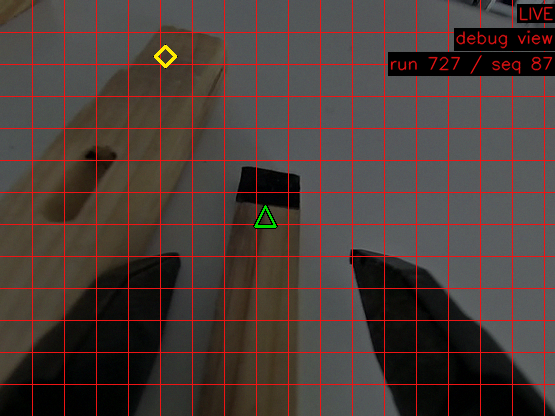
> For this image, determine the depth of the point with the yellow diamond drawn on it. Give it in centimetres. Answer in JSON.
{"answer_cm": 14.1}
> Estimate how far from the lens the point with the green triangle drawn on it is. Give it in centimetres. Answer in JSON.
{"answer_cm": 10.6}
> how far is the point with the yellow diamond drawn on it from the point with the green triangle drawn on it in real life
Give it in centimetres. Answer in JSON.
{"answer_cm": 11.0}
